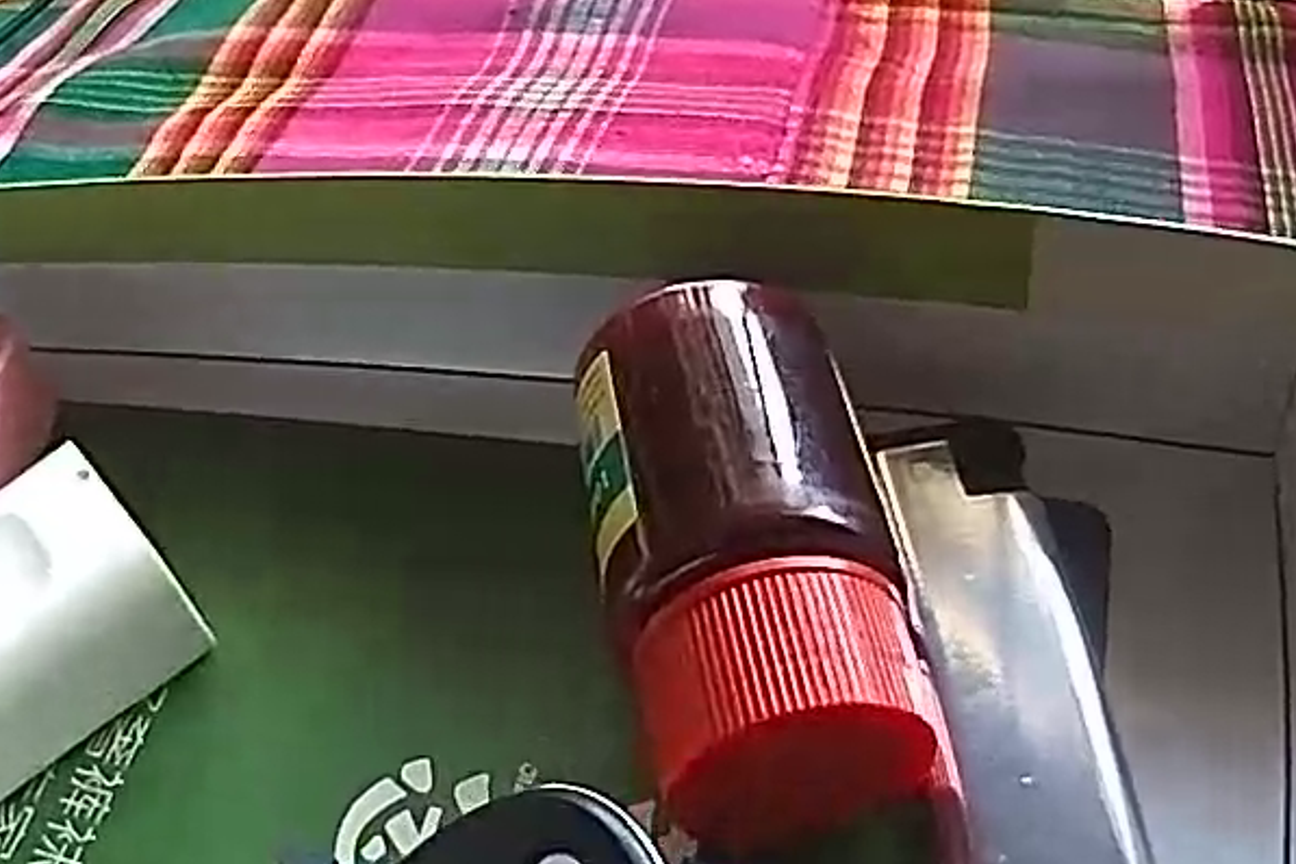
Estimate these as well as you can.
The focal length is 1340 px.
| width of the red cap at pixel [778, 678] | 0.026 m |
